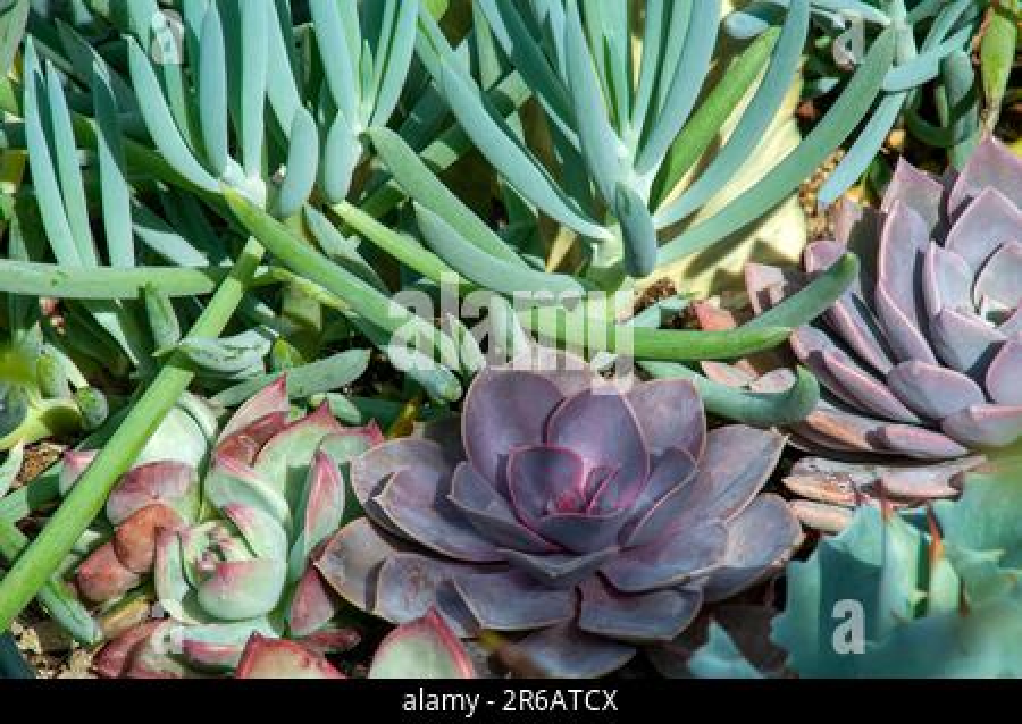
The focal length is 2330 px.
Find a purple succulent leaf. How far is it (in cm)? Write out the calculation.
Position in the image: (875, 436)
Edge pixels: (798, 425), (966, 452)
Apparent size = sqrt((966 - 798)^2 + (452 - 425)^2) = 170 px
Real size: about 5.5 cm
Depth = focal length * real size / apparent size = 2330 * 5.5 / 170 = 75.4 cm
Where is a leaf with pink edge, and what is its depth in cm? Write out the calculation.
Position in the image: (316, 511)
Edge pixels: (296, 579), (332, 457)
Apparent size = sqrt((332 - 296)^2 + (579 - 457)^2) = 127 px
Real size: about 3.9 cm
Depth = focal length * real size / apparent size = 2330 * 3.9 / 127 = 71.6 cm
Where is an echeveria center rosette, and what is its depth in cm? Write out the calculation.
Position in the image: (564, 518)
Edge pixels: (328, 545), (782, 500)
Apparent size = sqrt((782 - 328)^2 + (545 - 500)^2) = 456 px
Real size: about 13.9 cm
Depth = focal length * real size / apparent size = 2330 * 13.9 / 456 = 71.0 cm
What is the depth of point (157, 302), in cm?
77.6
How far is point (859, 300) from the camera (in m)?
0.784
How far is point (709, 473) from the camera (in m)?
0.718
